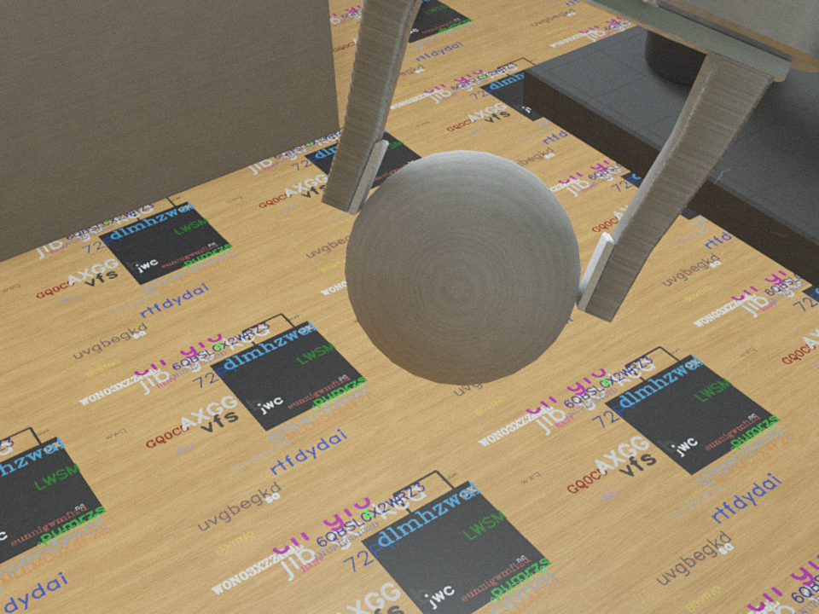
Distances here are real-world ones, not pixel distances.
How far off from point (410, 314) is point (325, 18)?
5.825 feet

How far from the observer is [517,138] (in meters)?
2.12

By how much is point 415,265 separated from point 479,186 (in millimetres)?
27

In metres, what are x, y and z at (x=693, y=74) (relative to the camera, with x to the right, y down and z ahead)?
(0.182, -0.149, 0.758)

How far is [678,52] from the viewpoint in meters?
0.75

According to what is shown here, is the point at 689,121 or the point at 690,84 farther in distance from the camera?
the point at 690,84

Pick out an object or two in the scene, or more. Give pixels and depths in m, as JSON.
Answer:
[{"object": "ball", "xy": [462, 268], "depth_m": 0.302}]

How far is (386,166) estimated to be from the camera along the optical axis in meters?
2.06

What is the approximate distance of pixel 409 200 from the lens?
12.27 inches

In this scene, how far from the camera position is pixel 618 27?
7.992ft

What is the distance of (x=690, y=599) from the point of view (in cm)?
134.6

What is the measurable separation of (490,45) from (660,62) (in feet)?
5.47

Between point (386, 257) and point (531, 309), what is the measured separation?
0.04 meters

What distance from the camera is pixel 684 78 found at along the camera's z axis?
76.2 centimetres

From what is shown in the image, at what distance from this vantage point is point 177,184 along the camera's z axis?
2007 mm

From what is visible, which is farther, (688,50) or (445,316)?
(688,50)

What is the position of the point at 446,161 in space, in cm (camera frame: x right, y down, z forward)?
(1.0, -3.9, 31.9)

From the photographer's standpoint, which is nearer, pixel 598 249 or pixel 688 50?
pixel 598 249
